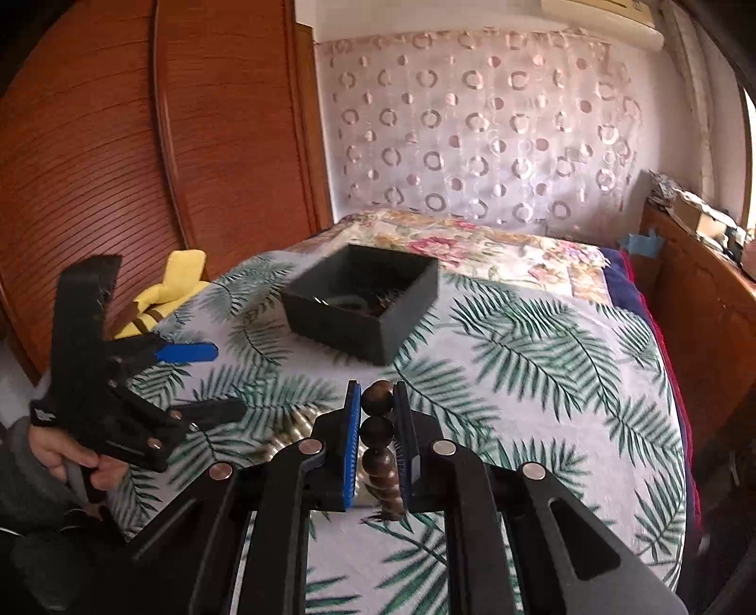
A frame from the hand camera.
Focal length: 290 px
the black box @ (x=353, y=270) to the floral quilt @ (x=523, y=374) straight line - 24.5 cm
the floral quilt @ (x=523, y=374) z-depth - 23.9 cm
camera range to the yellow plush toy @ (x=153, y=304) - 58.7 cm
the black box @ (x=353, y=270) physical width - 14.0 cm
